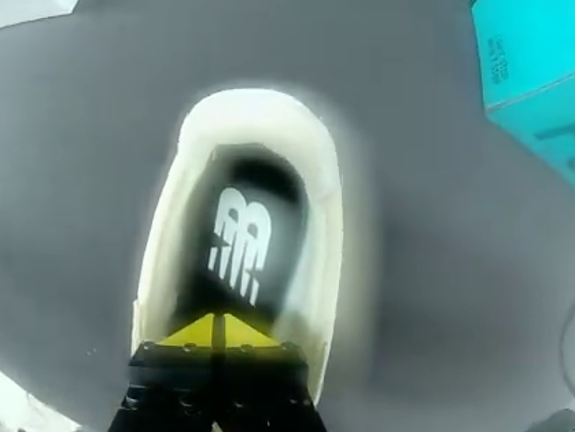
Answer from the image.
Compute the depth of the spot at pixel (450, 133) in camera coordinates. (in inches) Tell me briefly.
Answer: The distance from the camera to the spot at pixel (450, 133) is 7.7 in.
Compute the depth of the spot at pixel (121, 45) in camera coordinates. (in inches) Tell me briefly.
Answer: The distance from the camera to the spot at pixel (121, 45) is 6.6 in.
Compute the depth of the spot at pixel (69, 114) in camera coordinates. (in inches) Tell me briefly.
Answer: The distance from the camera to the spot at pixel (69, 114) is 6.6 in.
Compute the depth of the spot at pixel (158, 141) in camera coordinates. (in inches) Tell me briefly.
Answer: The distance from the camera to the spot at pixel (158, 141) is 6.9 in.
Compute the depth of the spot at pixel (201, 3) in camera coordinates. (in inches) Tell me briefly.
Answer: The distance from the camera to the spot at pixel (201, 3) is 6.8 in.
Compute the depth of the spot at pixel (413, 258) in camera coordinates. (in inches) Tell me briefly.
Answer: The distance from the camera to the spot at pixel (413, 258) is 7.8 in.
